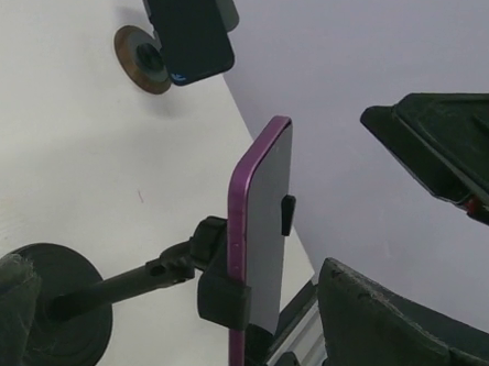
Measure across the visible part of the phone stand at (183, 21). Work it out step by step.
Actual span ≈ 14.8 cm
Edge pixels: (114, 45), (233, 4)
Span in the image = sqrt((233 - 114)^2 + (45 - 4)^2) = 126 px
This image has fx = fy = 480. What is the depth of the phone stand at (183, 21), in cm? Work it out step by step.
Depth = focal length * actual span / span in the image = 480 * 14.8 / 126 = 56.4 cm
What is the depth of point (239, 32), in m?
0.766
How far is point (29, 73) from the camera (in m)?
0.452
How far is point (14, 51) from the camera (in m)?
0.449
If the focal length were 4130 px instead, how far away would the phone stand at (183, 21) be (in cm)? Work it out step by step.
Depth = focal length * actual span / span in the image = 4130 * 14.8 / 126 = 485.1 cm
